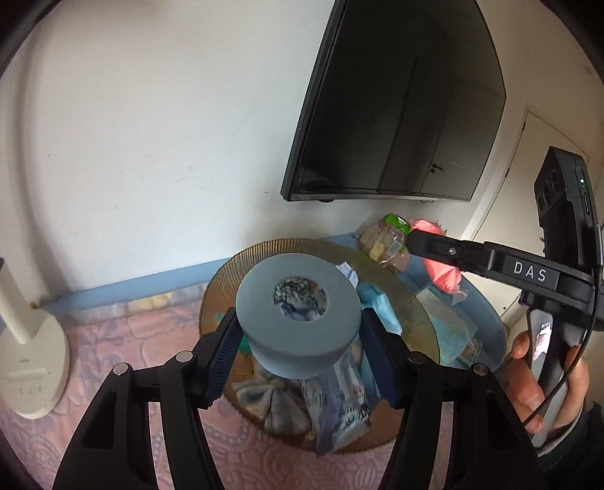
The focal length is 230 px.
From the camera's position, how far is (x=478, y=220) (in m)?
1.76

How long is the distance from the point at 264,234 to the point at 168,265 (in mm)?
170

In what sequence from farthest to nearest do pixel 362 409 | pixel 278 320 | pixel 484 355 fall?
pixel 484 355 → pixel 362 409 → pixel 278 320

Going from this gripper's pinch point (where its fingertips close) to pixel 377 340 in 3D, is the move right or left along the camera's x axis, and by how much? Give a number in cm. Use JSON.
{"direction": "right", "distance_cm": 3.2}

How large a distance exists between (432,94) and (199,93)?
0.33m

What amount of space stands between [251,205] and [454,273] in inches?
11.20

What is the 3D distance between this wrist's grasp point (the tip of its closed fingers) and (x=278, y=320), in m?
0.03

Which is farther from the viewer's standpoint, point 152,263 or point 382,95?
point 152,263

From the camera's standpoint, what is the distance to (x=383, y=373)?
0.07 metres

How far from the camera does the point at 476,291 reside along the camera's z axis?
353 millimetres

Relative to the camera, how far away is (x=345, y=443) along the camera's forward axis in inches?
5.09

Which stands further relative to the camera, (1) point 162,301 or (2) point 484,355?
(2) point 484,355

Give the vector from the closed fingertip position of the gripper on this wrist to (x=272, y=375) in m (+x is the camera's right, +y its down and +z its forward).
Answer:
(-0.022, 0.070, 0.044)

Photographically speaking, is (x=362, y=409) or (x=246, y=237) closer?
(x=362, y=409)

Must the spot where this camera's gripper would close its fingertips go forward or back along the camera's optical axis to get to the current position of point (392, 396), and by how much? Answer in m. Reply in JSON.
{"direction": "back", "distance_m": 0.067}

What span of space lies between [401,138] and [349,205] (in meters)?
0.22

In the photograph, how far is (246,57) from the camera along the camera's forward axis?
192mm

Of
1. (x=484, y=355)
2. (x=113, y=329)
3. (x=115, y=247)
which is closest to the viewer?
(x=113, y=329)

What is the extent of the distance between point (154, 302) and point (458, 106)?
62.8cm

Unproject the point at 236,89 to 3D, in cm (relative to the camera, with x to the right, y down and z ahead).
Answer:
(-7.3, -19.0, 21.5)

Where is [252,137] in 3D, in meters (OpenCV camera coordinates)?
(-0.061, -0.149, 0.271)

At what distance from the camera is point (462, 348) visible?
27.1 cm

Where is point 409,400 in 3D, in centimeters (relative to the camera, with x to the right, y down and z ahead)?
(3.6, 4.8, 5.8)

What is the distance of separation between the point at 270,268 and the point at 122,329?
230mm

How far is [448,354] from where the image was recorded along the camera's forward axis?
279 millimetres

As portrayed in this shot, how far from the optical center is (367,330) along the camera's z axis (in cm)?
9.8

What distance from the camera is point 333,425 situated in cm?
12.5
